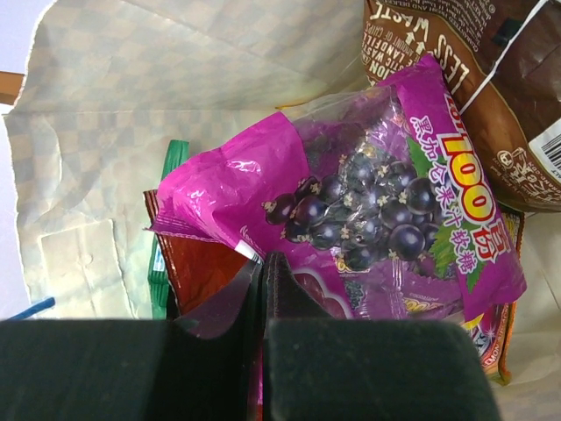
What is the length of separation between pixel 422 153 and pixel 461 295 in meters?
0.066

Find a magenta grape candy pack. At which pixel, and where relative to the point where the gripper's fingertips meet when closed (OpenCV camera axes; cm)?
(377, 202), offset (4.7, -2.4, -0.2)

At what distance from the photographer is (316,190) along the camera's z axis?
5.67 inches

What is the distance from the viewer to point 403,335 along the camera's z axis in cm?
3.2

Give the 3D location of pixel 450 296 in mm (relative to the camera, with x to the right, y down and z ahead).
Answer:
(74, 36, 152)

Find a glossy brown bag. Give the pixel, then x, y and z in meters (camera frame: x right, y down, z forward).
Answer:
(473, 61), at (0.080, -0.065, 0.144)

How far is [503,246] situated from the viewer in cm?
15.4

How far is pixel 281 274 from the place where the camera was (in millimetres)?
110

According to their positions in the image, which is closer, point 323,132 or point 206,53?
point 323,132

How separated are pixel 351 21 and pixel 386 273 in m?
0.144

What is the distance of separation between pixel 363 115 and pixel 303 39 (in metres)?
0.074

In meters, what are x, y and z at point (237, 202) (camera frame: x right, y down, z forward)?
(-0.017, -0.005, 0.126)

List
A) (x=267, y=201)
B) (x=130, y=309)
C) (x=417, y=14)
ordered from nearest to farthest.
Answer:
(x=267, y=201), (x=417, y=14), (x=130, y=309)

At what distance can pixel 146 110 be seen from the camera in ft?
0.708

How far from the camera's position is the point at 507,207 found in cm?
20.7

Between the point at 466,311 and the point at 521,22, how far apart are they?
0.114m

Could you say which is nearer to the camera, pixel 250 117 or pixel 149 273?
pixel 149 273

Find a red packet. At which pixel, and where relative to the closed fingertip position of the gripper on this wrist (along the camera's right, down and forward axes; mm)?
(197, 264), offset (-47, 13, 67)

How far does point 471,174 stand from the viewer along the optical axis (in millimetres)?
149

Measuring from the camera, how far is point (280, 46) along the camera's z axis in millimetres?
192
